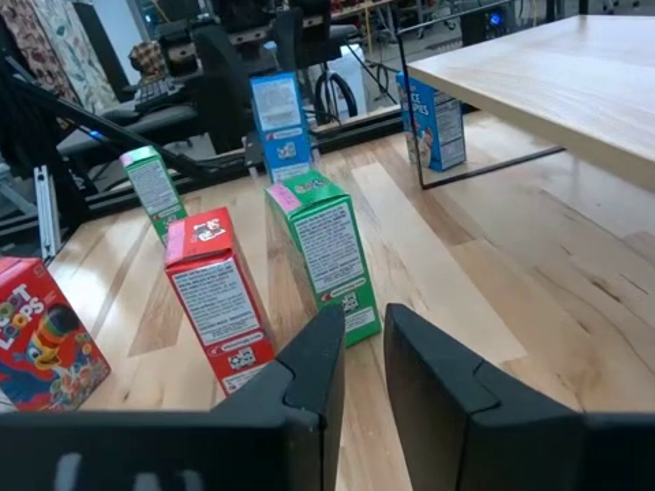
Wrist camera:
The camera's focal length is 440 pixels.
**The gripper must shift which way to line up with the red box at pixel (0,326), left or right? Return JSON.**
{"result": "left"}

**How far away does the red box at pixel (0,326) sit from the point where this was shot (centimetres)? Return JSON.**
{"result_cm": 30.1}

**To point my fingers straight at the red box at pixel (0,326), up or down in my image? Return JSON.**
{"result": "down"}

